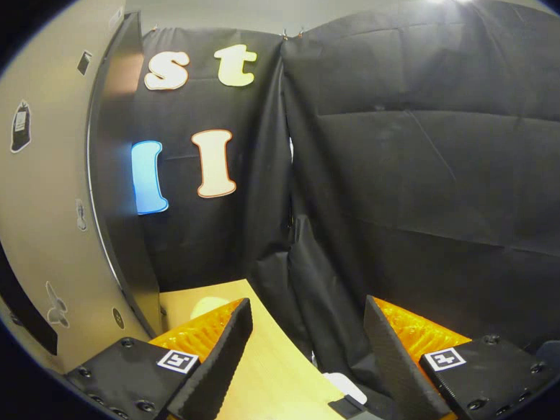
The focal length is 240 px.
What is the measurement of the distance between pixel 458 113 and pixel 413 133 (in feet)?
0.490

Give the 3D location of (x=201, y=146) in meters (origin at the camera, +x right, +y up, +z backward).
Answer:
(-0.321, 0.284, -0.857)

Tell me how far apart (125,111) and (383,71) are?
0.751 m

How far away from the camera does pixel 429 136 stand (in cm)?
48.6

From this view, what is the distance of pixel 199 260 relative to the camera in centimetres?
91.9

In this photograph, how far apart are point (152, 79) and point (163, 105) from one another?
14.7cm

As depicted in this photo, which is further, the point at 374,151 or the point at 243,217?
the point at 243,217

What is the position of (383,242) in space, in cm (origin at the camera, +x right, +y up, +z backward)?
(31.7, -11.6, -65.4)

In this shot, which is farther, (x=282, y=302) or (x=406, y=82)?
(x=282, y=302)

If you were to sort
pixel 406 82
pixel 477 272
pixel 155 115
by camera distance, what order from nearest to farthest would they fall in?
pixel 477 272 → pixel 406 82 → pixel 155 115

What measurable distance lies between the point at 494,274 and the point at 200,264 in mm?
1047

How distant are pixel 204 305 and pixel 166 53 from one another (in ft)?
3.582

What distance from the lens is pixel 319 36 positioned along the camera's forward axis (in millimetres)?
728

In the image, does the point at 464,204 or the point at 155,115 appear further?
the point at 155,115

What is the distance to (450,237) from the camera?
47.8 centimetres

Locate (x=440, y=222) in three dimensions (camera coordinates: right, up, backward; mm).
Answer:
(417, -39, -498)

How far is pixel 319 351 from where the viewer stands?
3.092 feet

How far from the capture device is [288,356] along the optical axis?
1.680 ft

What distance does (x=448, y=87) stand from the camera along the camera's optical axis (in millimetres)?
405

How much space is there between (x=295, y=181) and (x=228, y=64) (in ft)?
2.317

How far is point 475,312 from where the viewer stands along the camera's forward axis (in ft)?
1.347

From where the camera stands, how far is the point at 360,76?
61.2 centimetres

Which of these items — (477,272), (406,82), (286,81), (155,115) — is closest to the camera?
(477,272)
